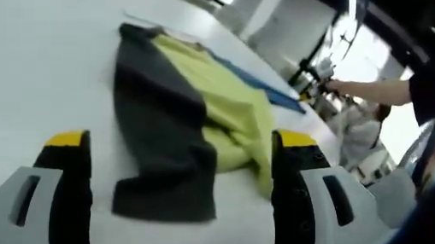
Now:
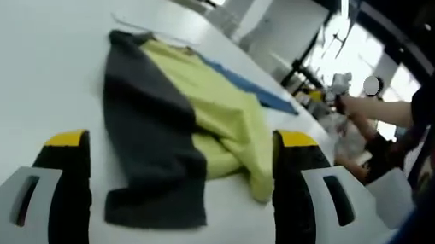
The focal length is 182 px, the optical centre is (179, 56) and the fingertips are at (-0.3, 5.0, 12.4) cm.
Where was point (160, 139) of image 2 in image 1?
[171, 131]
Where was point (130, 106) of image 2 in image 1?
[141, 98]
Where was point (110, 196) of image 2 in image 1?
[119, 187]
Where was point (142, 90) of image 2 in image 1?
[154, 82]
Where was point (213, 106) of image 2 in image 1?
[223, 100]
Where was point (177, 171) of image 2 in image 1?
[187, 163]
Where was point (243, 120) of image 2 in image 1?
[253, 115]
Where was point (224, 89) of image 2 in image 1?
[234, 84]
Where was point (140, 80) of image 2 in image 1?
[152, 73]
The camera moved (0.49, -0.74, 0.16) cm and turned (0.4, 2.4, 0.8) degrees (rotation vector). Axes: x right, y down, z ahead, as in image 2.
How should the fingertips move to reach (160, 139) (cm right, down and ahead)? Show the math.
Same point in image 1: (171, 131)
Lens distortion: small
With the camera's turn undone = (171, 131) rotated by (-0.4, -2.4, -0.8) degrees = (164, 133)
Parallax in y = 133 - 139 = -6 px, too small to triangulate
Depth by eye: about 17.0 cm
Right of the camera: about -2.0 cm
Down from the camera: about 8.5 cm
Offset = (right, down, depth) - fingertips = (-2.0, 8.5, 17.0) - (-0.3, 5.0, 12.4) = (-1.7, 3.5, 4.6) cm
If I closed now, would that point be between the fingertips? no
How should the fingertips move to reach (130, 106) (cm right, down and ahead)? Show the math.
Same point in image 1: (141, 98)
Lens distortion: small
With the camera's turn undone = (141, 98) rotated by (-0.4, -2.4, -0.8) degrees = (134, 100)
Parallax in y = 100 - 106 = -6 px, too small to triangulate
Depth by eye: about 19.0 cm
Right of the camera: about -5.5 cm
Down from the camera: about 5.5 cm
Offset = (right, down, depth) - fingertips = (-5.5, 5.5, 19.0) - (-0.3, 5.0, 12.4) = (-5.2, 0.5, 6.6) cm
If I closed now, would that point be between the fingertips? no
